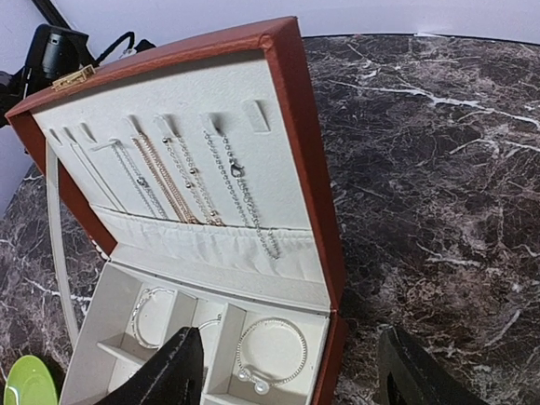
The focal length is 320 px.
1. If an editor dragged the two together until they overlapped, respecting occlusion by depth, which of the lid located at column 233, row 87 or the jewelry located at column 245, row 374 would get covered?
the jewelry
2. Moving straight at a fixed speed, which of the jewelry or the lid would take the camera more seconds to touch?
the jewelry
3. If this photo were rotated 180 degrees, which would then sit nearer the bottom edge, the jewelry or the lid?
the lid
